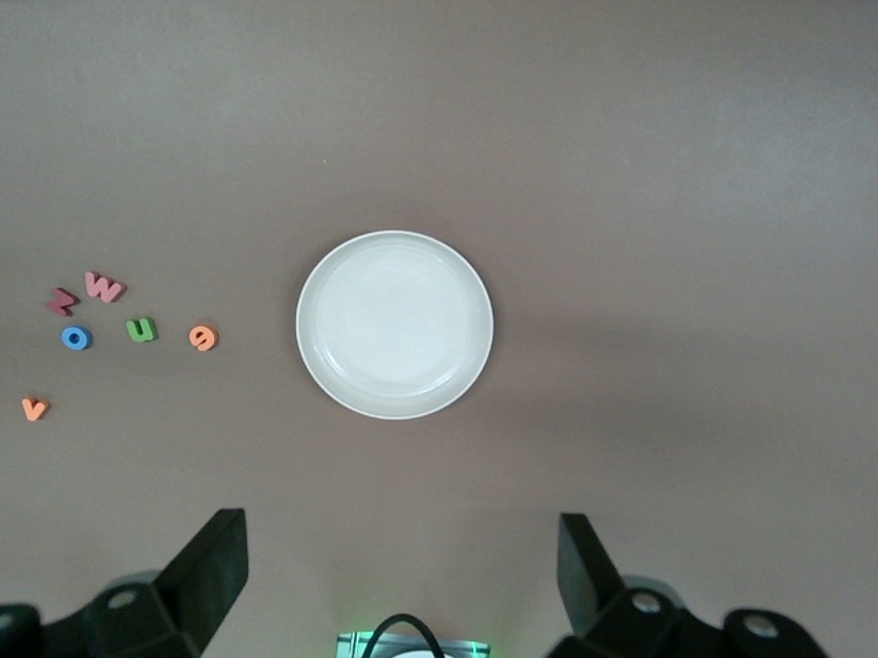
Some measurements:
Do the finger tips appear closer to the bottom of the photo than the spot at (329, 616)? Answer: No.
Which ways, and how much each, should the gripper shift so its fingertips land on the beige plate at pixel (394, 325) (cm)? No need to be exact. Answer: That's 4 cm left, 2 cm up and 40 cm forward.
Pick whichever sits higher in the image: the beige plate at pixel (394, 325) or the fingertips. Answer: In the image, the beige plate at pixel (394, 325) appears higher than the fingertips.
